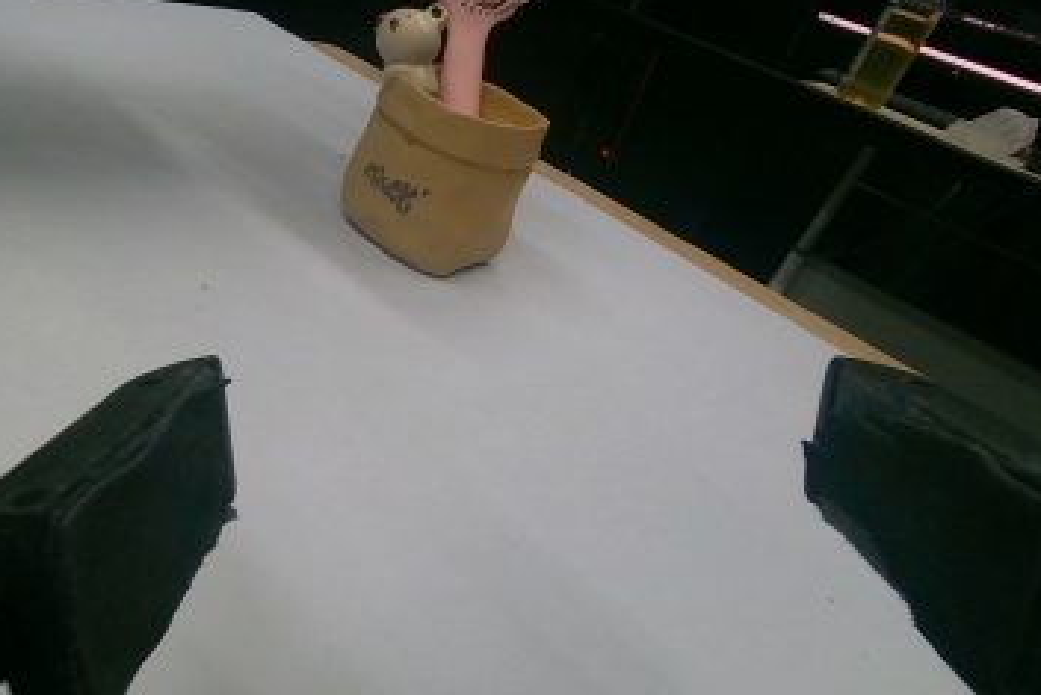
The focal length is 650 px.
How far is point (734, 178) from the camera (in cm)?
161.2
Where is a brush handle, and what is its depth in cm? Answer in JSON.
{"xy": [468, 54], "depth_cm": 29.7}
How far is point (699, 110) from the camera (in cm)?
168.5
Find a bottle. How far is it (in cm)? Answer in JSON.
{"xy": [894, 42], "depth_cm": 103.6}
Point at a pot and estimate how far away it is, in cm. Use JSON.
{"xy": [439, 187], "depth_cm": 27.9}
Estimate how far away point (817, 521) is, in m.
0.24
